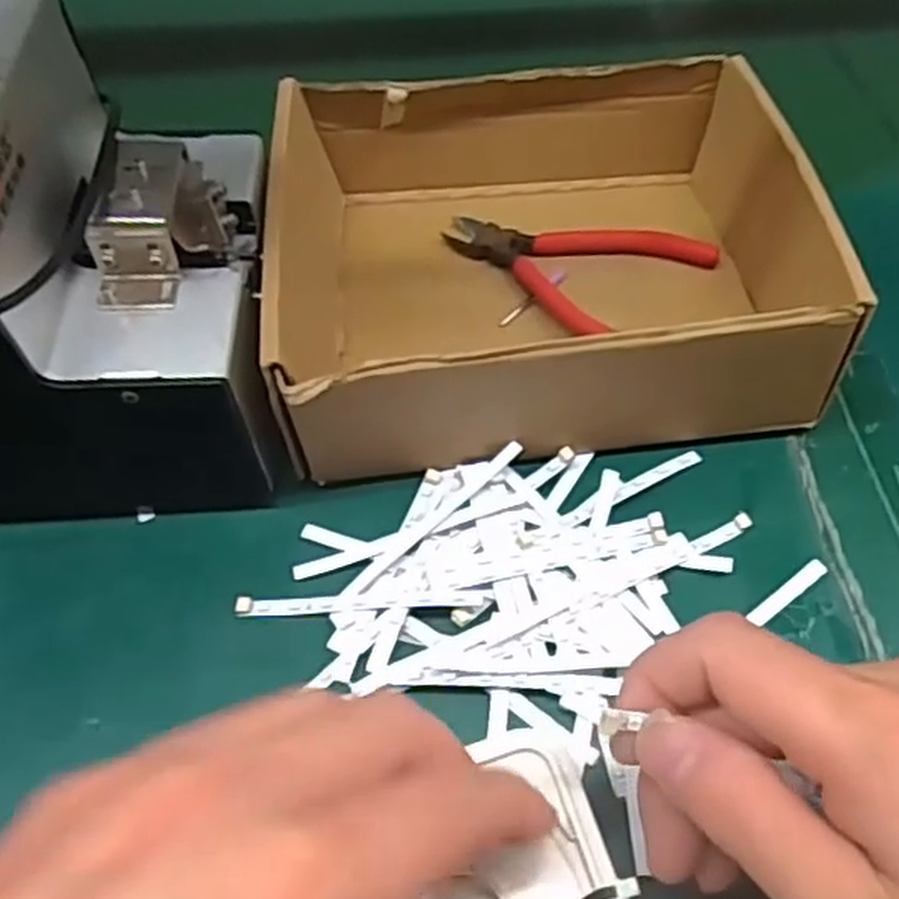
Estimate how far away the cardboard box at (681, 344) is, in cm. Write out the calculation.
Edge pixels: (260, 325), (875, 294)
Actual size: about 26.3 cm
Size in the image = sqrt((875 - 260)^2 + (325 - 294)^2) = 616 px
Focal length: about 860 px
Depth = focal length * actual size / size in the image = 860 * 26.3 / 616 = 36.7 cm
